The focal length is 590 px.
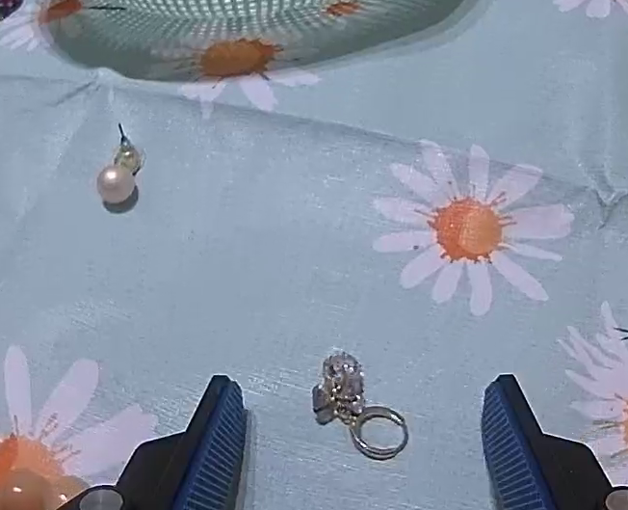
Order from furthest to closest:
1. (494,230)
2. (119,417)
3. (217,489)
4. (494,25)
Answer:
(494,25) > (494,230) > (119,417) > (217,489)

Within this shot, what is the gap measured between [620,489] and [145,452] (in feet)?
0.248

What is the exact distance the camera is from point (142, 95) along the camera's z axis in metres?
0.190

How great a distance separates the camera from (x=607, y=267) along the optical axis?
0.141 m

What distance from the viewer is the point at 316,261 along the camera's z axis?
0.150 m

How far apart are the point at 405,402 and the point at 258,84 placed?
0.115m

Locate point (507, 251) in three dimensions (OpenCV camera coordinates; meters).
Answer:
(0.050, -0.001, 0.147)

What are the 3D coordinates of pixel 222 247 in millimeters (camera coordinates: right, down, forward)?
(-24, -2, 155)

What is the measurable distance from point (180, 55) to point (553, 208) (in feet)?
0.456

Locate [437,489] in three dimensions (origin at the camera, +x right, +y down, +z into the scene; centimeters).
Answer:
(2.5, 4.8, 11.2)

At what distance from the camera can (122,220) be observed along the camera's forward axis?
0.162 metres

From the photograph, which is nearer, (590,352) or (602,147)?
(590,352)

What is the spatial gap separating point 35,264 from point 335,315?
86 mm

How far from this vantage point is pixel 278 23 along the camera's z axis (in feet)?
0.703

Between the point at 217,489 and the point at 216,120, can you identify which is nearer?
the point at 217,489

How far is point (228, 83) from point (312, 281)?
0.271 feet

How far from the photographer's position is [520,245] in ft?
0.486

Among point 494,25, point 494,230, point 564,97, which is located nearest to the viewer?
point 494,230

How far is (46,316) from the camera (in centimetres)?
14.4

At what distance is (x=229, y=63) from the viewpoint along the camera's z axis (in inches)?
7.81

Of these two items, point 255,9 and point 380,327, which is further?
point 255,9

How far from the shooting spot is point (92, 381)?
0.132 meters

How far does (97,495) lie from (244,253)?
0.277ft
